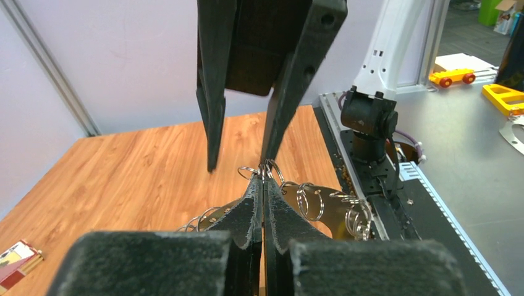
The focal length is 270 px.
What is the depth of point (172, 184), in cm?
57.5
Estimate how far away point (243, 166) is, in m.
0.587
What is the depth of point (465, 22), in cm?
361.8
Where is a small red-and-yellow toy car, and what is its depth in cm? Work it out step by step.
Position in the image: (442, 78)
Endpoints: (431, 81), (474, 75)
Span in the image = sqrt((474 - 431)**2 + (81 - 75)**2) = 43 px
Physical span ~ 11.1 cm
Distance from the camera = focal length * physical span / span in the image = 270 * 11.1 / 43 = 69.7 cm
